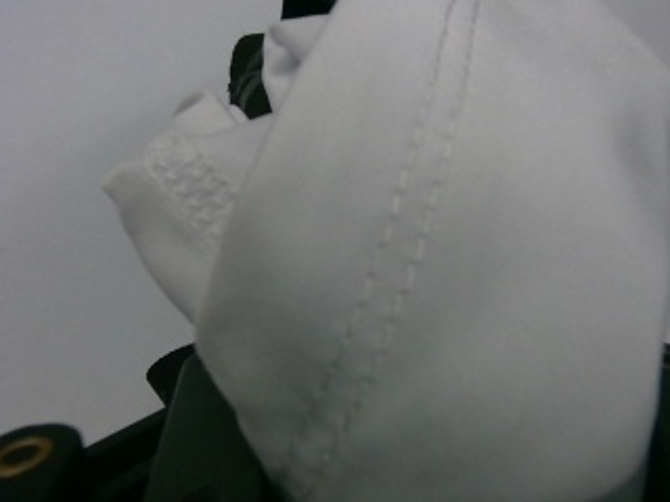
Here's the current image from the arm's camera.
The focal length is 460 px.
Q: Guess how far the cloth at <457, 252> is from the lens.
A: About 0.058 meters
Q: How far away does point <9, 310> sit from the point where this was shot?
A: About 0.177 meters
Q: Work out how far point <564, 24> is from the camera's viewpoint.
A: About 0.069 meters
Q: Quick one: depth of point <292, 226>?
A: About 0.061 meters
Q: I want to know how far point <99, 335> is from the camera.
A: About 0.178 meters
Q: Distance of point <493, 419> from the lens?
A: About 0.055 meters
